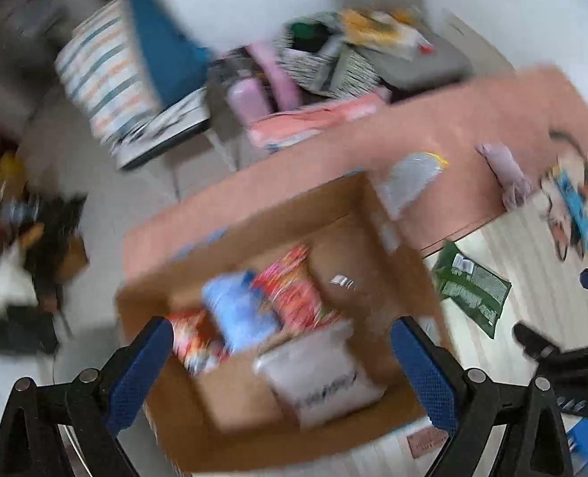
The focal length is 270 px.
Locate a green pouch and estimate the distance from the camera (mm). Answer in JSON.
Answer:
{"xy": [470, 288], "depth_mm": 297}

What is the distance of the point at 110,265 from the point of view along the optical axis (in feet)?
4.265

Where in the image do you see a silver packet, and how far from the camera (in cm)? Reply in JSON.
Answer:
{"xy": [410, 177], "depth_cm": 36.0}

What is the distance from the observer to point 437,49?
2.535ft

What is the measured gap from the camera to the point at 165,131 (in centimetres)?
87.0

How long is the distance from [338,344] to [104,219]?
1653 millimetres

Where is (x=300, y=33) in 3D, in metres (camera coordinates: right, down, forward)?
(0.038, -0.792, 0.838)

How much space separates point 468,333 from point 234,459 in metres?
0.346

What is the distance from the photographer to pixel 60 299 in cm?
132.2

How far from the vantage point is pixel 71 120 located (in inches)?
72.95

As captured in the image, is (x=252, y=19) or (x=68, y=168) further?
(x=68, y=168)

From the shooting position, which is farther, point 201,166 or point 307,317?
point 201,166

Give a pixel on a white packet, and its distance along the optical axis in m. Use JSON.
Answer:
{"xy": [323, 376], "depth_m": 0.280}

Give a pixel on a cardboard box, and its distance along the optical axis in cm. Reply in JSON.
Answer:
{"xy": [381, 243], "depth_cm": 33.6}

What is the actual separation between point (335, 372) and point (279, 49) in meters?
1.031

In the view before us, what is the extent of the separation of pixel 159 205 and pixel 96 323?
31.83 inches

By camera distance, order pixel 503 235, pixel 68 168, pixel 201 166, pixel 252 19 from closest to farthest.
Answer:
pixel 503 235
pixel 252 19
pixel 201 166
pixel 68 168

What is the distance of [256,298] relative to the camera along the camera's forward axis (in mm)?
344

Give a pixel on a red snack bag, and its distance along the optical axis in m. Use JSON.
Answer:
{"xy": [292, 288], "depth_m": 0.341}

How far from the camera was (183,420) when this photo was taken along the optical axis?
30.2 centimetres

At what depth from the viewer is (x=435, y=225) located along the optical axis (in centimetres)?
35.5

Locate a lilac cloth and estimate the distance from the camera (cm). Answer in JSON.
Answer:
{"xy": [510, 177], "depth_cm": 32.2}

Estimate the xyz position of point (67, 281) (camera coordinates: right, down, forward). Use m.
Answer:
(-1.518, 0.297, 1.352)
